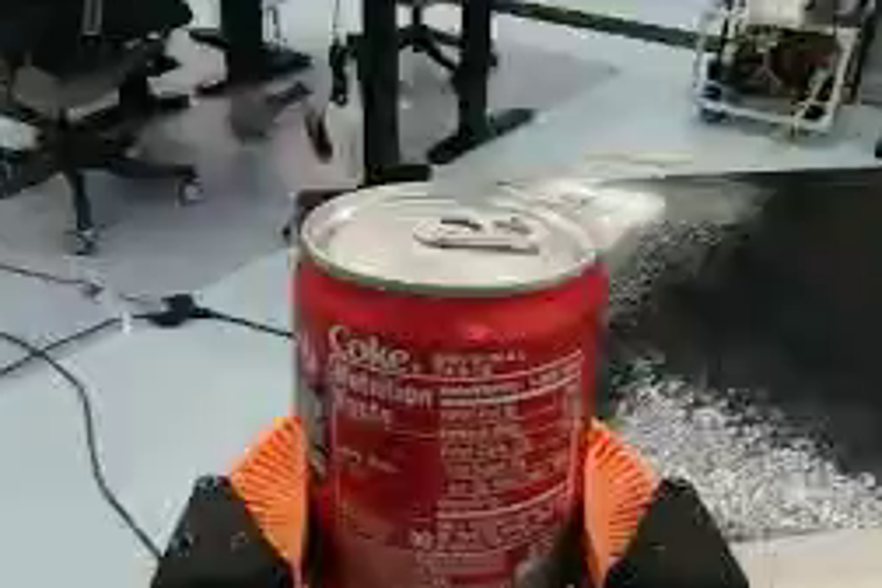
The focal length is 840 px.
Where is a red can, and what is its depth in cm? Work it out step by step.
Position in the image: (449, 453)
Endpoints: (309, 460), (579, 460)
Apparent span = 579 - 309 = 270 px
Physical span ≈ 4.9 cm
Depth = focal length × physical span / apparent span = 840 × 4.9 / 270 = 15.2 cm
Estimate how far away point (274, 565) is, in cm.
14.0
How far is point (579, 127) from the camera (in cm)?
301.8
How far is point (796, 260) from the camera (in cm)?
51.1
